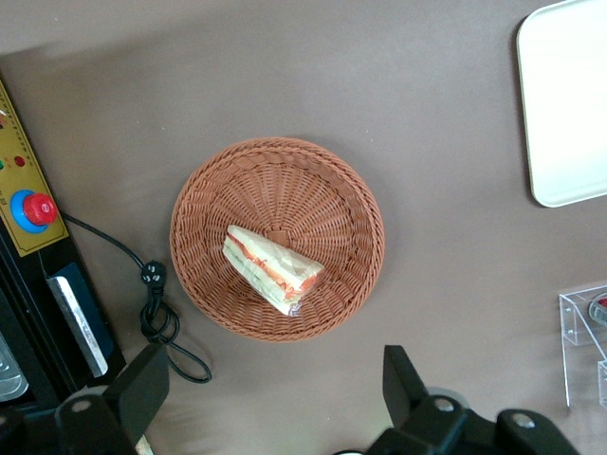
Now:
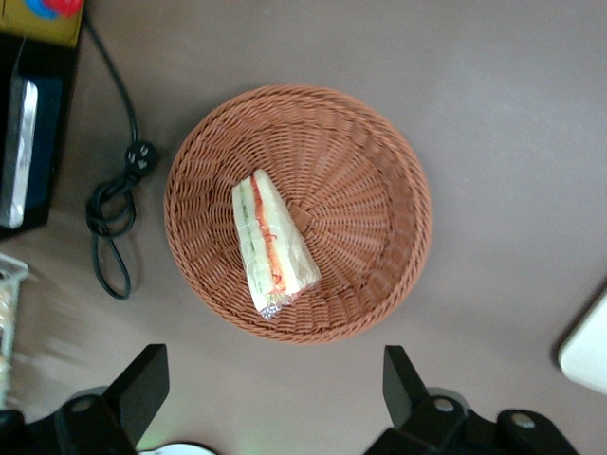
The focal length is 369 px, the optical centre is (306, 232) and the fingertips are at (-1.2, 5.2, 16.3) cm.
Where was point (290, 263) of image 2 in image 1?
[285, 270]
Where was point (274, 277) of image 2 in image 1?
[281, 285]
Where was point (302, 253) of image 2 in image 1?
[294, 259]
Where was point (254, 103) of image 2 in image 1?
[193, 188]
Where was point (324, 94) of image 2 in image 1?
[230, 150]
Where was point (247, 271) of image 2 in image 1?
[263, 295]
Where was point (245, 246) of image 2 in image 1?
[251, 280]
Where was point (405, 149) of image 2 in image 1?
[303, 145]
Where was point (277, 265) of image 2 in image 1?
[278, 277]
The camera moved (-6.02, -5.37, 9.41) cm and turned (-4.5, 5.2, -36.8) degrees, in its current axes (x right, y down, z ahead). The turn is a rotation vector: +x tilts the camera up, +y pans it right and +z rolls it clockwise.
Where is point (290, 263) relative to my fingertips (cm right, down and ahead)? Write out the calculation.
Match in image 1: (285, 270)
Lens distortion: small
Without the rotation = (285, 270) rotated by (4.5, -5.2, 36.8) degrees = (244, 212)
Parallax in y = 212 − 263 = -51 px
Pixels from centre = 212 − 232 = -20 px
Depth = (focal length × move down − pixels from centre × move ahead) / parallax = (369 × (-5.37) − (-20) × 9.41) / (-51) = (-1981.53 − (-188.2)) / (-51) = -1793.33 / (-51) = 35.2 cm
Right of the camera = (x − centre x) × depth / focal length = (290 − 306) × 35.2 / 369 = -1.5 cm
Down from the camera = (y − centre y) × depth / focal length = (263 − 232) × 35.2 / 369 = 3.0 cm
From the fingertips = (right, down, depth) − fingertips = (-1.5, 3.0, 35.2) − (-1.2, 5.2, 16.3) = (-0.3, -2.2, 18.9) cm
If I closed now, would that point be between the fingertips? no
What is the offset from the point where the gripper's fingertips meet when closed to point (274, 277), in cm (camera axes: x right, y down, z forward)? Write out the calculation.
Match in image 1: (281, 285)
Lens distortion: small
Without the rotation = (281, 285) rotated by (4.5, -5.2, 36.8) degrees = (231, 222)
Parallax in y = 222 − 277 = -55 px
Pixels from centre = 222 − 232 = -10 px
Depth = (focal length × move down − pixels from centre × move ahead) / parallax = (369 × (-5.37) − (-10) × 9.41) / (-55) = (-1981.53 − (-94.1)) / (-55) = -1887.43 / (-55) = 34.3 cm
Right of the camera = (x − centre x) × depth / focal length = (274 − 306) × 34.3 / 369 = -3.0 cm
Down from the camera = (y − centre y) × depth / focal length = (277 − 232) × 34.3 / 369 = 4.2 cm
From the fingertips = (right, down, depth) − fingertips = (-3.0, 4.2, 34.3) − (-1.2, 5.2, 16.3) = (-1.8, -1.0, 18.0) cm
If I closed now, would that point be between the fingertips? no
